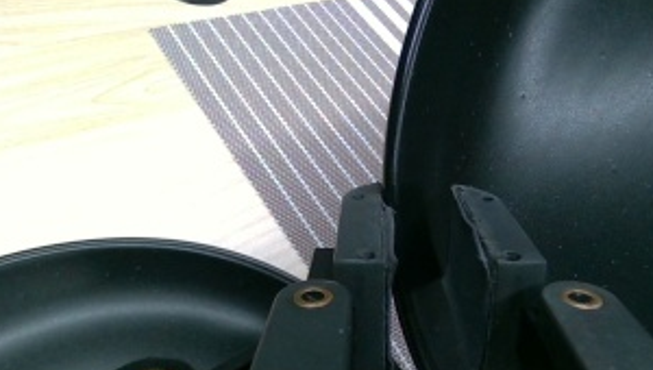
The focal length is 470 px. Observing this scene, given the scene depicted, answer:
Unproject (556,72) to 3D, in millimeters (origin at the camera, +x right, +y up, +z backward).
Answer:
(66, 33, -131)

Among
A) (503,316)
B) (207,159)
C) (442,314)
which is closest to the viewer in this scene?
(503,316)

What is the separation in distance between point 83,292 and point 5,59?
0.157 meters

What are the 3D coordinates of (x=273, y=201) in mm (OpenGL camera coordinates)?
(-27, -9, -247)

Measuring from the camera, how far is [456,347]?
0.339 ft

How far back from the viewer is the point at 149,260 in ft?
0.586

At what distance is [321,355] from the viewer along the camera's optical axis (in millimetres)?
60

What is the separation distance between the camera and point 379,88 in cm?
31.9

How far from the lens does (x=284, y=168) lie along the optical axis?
0.261 metres

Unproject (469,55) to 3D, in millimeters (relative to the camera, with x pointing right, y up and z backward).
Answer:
(35, 32, -115)

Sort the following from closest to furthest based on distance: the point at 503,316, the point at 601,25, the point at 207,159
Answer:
the point at 503,316 → the point at 601,25 → the point at 207,159

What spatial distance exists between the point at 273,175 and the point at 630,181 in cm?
17.0

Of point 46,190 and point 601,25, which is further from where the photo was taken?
point 46,190

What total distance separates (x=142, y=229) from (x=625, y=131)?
0.651 feet

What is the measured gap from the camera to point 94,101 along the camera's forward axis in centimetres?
26.1

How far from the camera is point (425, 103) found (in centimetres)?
11.1

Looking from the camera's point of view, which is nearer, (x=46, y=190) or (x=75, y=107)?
(x=46, y=190)

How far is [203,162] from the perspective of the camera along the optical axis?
25.2 cm

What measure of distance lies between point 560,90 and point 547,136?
0.045ft

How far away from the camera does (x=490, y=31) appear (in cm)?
11.5

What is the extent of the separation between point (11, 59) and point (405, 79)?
0.246m

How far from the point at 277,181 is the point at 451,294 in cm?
16.0

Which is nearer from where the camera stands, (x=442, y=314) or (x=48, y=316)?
(x=442, y=314)
